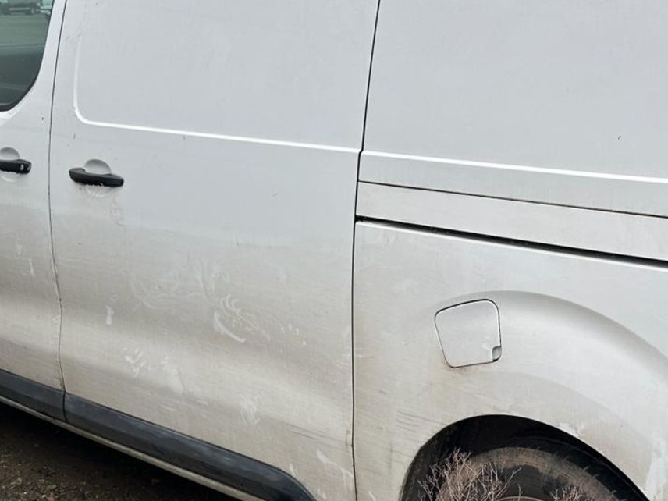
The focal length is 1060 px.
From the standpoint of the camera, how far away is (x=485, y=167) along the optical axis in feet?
8.09

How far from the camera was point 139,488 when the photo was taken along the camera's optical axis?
13.4 feet

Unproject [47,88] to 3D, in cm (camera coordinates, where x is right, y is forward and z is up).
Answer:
(-94, 366, 53)

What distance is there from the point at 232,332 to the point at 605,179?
1.28 m

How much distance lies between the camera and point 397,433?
9.00 ft

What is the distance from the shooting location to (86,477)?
4198 millimetres

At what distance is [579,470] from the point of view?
2.41 meters

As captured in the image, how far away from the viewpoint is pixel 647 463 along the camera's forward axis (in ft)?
7.32

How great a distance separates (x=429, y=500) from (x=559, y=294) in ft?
2.42

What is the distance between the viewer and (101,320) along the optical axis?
3574 mm

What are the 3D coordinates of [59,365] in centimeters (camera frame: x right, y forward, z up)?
(-94, 380, -40)

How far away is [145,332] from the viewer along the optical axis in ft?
11.2

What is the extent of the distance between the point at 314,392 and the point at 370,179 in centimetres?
64

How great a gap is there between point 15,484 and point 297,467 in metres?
1.58

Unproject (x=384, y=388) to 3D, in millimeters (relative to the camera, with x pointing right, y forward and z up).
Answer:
(132, 2744, -356)

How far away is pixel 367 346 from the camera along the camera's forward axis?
276cm
